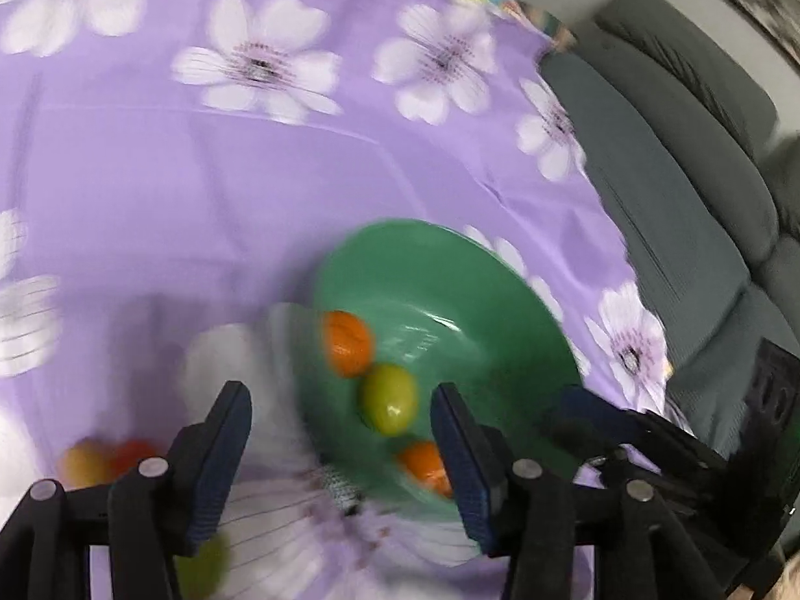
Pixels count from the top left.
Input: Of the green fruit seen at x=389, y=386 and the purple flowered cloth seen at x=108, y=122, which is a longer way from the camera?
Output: Farther: the purple flowered cloth
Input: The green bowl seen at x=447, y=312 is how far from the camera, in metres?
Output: Looks like 0.321 metres.
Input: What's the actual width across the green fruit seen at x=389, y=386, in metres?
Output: Something like 0.036 metres.
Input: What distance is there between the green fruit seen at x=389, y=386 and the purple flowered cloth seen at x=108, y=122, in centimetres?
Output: The distance is about 33.4 centimetres.
